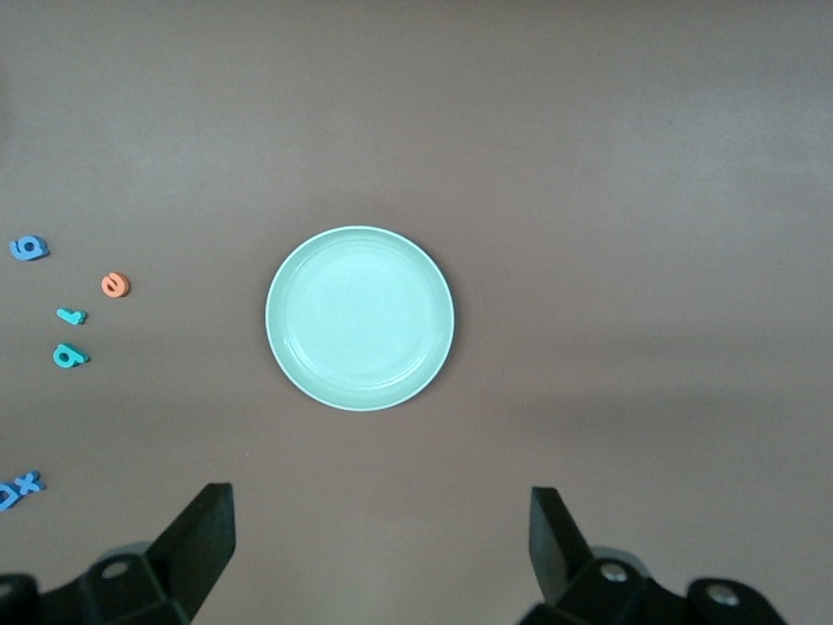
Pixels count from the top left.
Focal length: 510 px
- How wide is the green plate, so I know how far to open the claw, in cm? Digits only.
= 20
- camera to the green plate distance pls
Measure in cm. Digits only.
= 55
